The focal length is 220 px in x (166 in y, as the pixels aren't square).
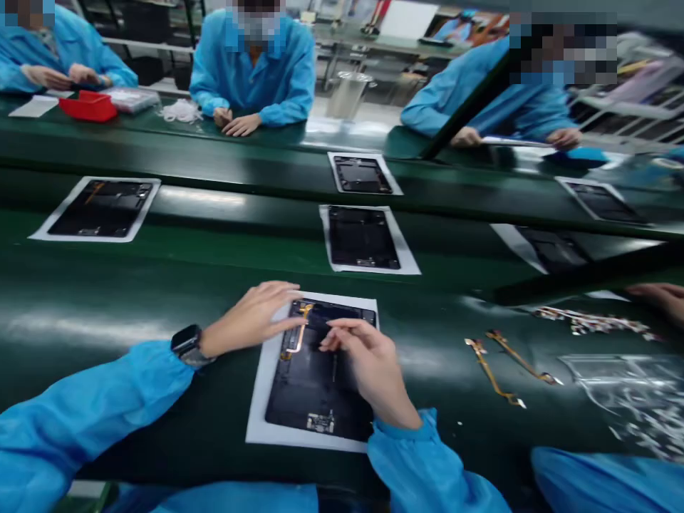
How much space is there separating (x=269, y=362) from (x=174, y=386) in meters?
0.14

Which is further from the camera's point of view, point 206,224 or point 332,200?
point 332,200

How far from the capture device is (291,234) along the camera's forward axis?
50.3cm

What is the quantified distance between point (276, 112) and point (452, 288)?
91.5cm

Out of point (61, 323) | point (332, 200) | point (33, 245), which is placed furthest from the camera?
point (332, 200)

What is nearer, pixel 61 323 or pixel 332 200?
pixel 61 323

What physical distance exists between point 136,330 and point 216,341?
17.5cm

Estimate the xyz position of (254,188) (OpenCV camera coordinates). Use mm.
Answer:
(-243, -257, 591)

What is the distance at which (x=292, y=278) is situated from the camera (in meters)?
0.42

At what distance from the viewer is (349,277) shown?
18.66 inches

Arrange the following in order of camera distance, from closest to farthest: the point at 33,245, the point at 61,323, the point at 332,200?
the point at 61,323
the point at 33,245
the point at 332,200

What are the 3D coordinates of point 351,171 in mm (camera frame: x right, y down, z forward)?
(22, -357, 748)

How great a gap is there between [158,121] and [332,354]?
41.61 inches

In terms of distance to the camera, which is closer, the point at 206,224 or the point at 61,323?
the point at 61,323

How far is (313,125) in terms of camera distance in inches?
81.44

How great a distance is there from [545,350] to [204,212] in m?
0.78

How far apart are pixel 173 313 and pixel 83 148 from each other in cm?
78.6

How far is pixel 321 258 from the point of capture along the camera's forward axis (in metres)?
0.49

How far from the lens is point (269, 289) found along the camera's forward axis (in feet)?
1.04

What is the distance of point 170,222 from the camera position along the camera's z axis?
0.42 metres

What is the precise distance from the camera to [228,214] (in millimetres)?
488

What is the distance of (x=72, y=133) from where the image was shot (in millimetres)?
479

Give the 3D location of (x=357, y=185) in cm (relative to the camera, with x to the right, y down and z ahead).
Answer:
(3.8, -26.9, 68.8)
